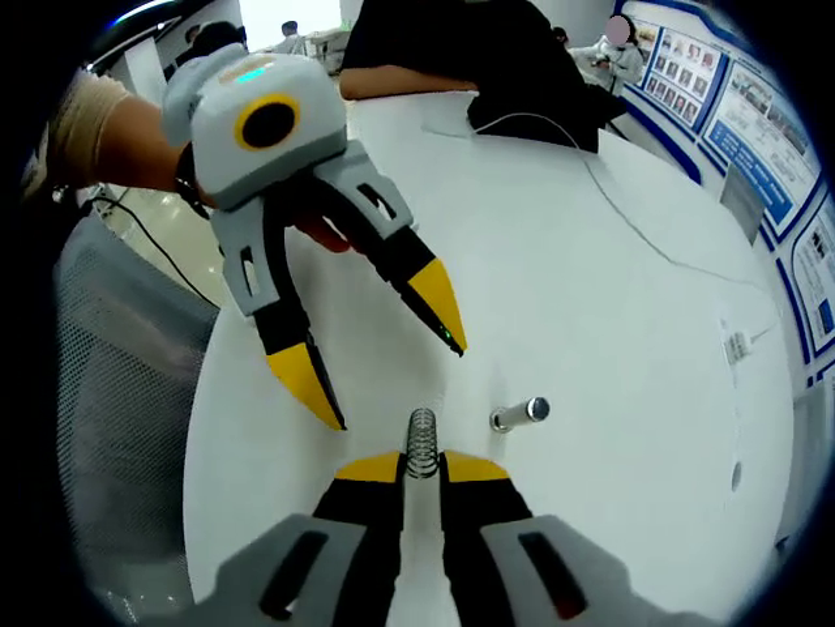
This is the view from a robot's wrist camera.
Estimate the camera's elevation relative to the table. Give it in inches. 6.9
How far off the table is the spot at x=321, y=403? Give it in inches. 2.1
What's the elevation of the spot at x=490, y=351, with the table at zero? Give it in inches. 0.0
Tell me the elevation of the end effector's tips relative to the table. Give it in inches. 1.4
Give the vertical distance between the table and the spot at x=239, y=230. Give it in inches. 3.7
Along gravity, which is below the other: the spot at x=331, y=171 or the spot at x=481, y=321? spot at x=481, y=321
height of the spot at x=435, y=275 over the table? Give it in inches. 2.6
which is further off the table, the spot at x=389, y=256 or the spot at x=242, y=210 spot at x=242, y=210
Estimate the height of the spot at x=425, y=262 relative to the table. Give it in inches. 2.8
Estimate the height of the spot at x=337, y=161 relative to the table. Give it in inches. 3.9
